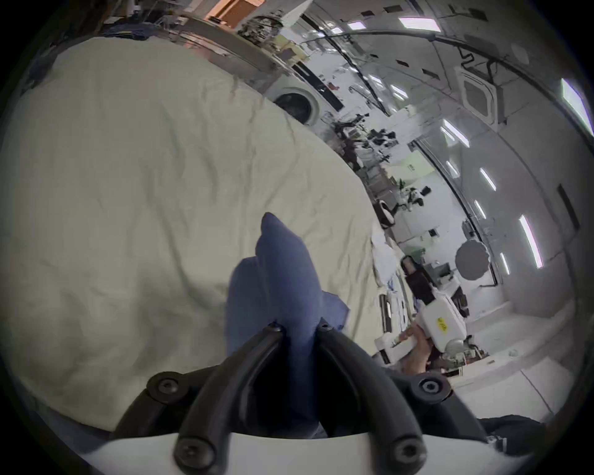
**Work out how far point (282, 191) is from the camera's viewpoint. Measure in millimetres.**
Point (282, 191) lies at roughly 443 millimetres from the camera.

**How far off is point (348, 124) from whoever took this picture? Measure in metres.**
Looking through the camera, point (348, 124) is about 5.71 metres away.

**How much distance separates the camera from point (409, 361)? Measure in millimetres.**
Relative to the camera, point (409, 361) sits at a depth of 233 millimetres.

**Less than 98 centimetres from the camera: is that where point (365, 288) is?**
yes

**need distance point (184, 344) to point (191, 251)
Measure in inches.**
The distance separating point (184, 344) and point (191, 251) is roughly 5 inches.

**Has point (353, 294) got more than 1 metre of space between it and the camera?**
no

